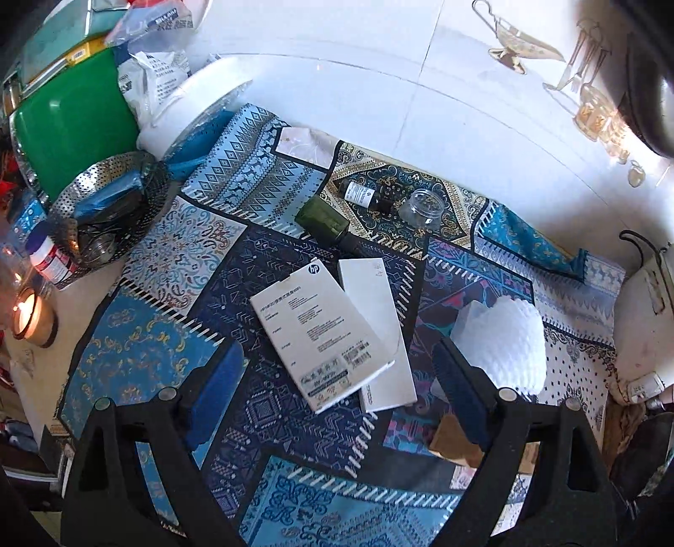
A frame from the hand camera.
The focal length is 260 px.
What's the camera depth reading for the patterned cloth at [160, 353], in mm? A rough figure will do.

That's 198 mm.

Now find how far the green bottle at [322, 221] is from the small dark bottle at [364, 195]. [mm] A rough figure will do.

88 mm or so.

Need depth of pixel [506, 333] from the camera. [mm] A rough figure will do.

Close to 183 mm.

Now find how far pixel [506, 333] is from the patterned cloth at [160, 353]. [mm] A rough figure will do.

Approximately 315 mm.

